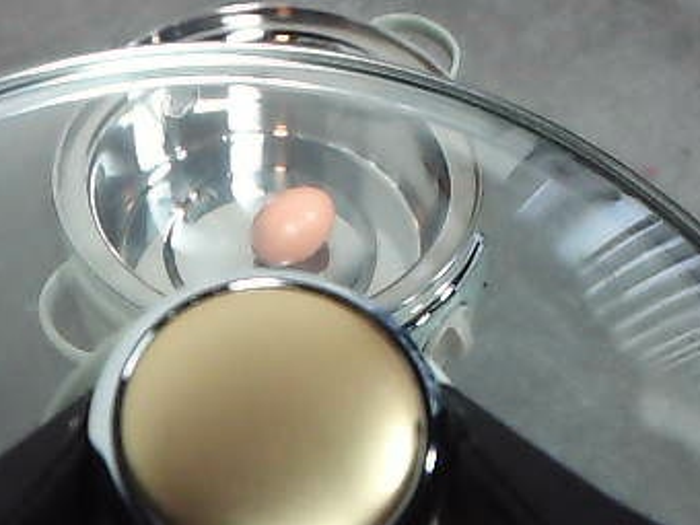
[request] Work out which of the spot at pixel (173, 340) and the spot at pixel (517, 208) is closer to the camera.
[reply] The spot at pixel (173, 340), it seems.
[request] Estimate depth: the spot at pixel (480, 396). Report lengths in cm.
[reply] Looks like 52.1 cm.
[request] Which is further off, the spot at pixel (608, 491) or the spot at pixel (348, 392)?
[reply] My answer is the spot at pixel (608, 491).
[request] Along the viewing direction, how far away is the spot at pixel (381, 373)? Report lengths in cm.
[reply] About 11.0 cm from the camera.
